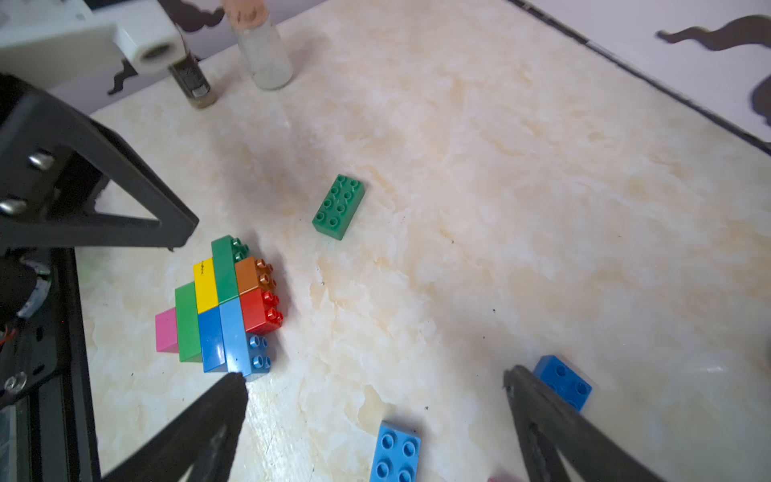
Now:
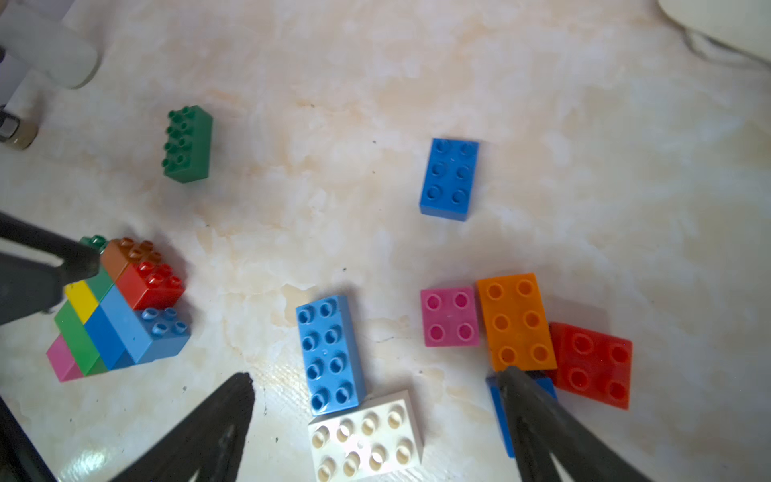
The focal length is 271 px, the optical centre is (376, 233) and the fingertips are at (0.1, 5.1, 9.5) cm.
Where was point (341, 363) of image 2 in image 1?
out of view
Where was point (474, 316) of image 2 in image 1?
out of view
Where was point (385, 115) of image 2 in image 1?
[511, 294]
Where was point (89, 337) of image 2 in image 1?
[198, 329]
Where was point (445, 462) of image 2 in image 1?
out of view
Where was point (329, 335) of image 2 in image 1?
[403, 476]
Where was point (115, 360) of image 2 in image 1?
[212, 367]
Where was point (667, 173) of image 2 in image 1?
out of view
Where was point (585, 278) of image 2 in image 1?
out of view
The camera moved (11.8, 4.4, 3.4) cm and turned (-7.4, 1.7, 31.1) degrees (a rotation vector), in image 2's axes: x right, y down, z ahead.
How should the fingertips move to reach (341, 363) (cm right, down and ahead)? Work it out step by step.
In image 1: out of view, so can't triangulate
Estimated depth ≈ 17.1 cm
Right of the camera ≈ -2.3 cm
Down from the camera ≈ 7.7 cm
Offset = (right, down, depth) − fingertips = (-2.3, 7.7, 17.1) − (0.1, 5.1, 9.5) = (-2.4, 2.6, 7.6) cm
Between the fingers? no
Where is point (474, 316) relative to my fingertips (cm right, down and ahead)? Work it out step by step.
In image 1: out of view, so can't triangulate
Estimated depth ≈ 16.4 cm
Right of the camera ≈ 5.9 cm
Down from the camera ≈ 4.7 cm
Offset = (right, down, depth) − fingertips = (5.9, 4.7, 16.4) − (0.1, 5.1, 9.5) = (5.8, -0.4, 6.9) cm
Between the fingers? no
